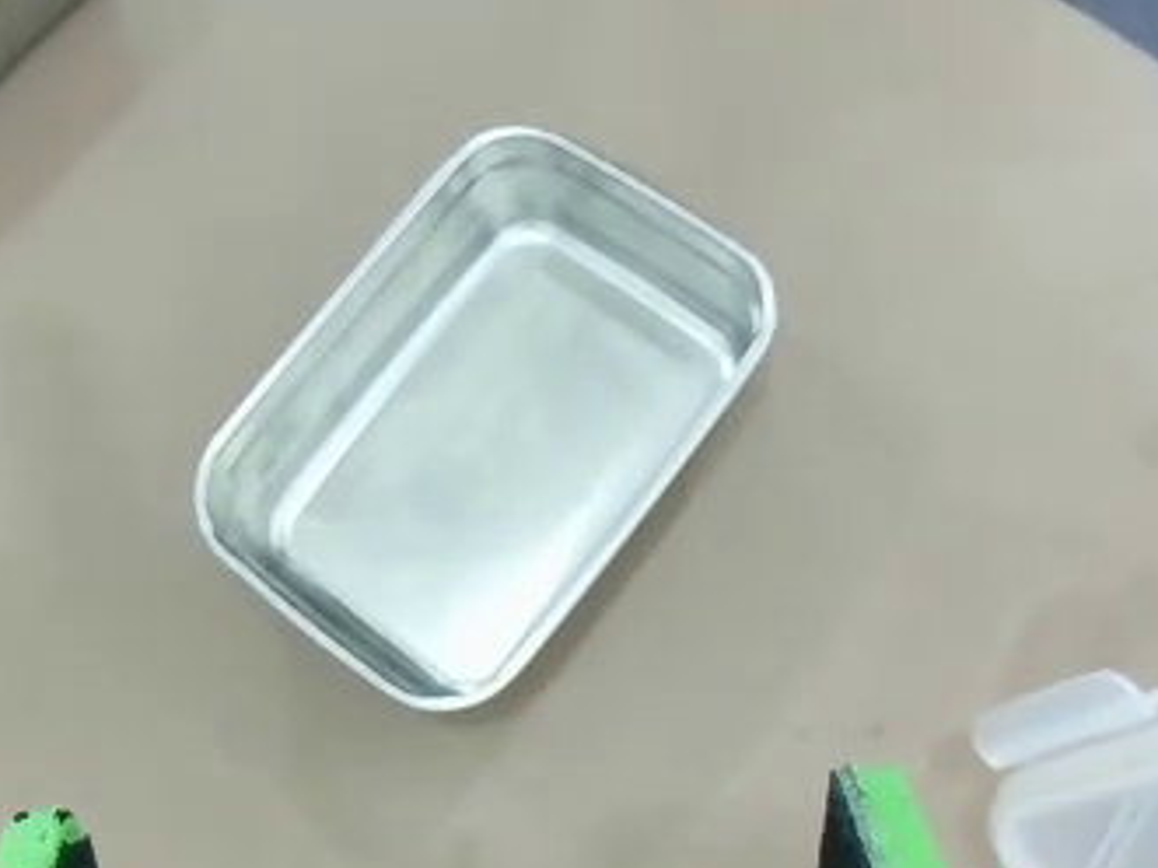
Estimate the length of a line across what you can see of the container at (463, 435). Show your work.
True span ≈ 13.0 cm
Edges: (341, 291), (631, 528)
Span in the image = sqrt((631 - 341)^2 + (528 - 291)^2) = 375 px
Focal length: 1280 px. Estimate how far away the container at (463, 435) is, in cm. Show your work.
Distance = focal length * true span / span in the image = 1280 * 13.0 / 375 = 44.4 cm
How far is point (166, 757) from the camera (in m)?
0.45
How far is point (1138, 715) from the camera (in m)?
0.27
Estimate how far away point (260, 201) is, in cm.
50.0
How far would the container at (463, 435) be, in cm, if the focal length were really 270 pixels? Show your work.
Distance = focal length * true span / span in the image = 270 * 13.0 / 375 = 9.4 cm
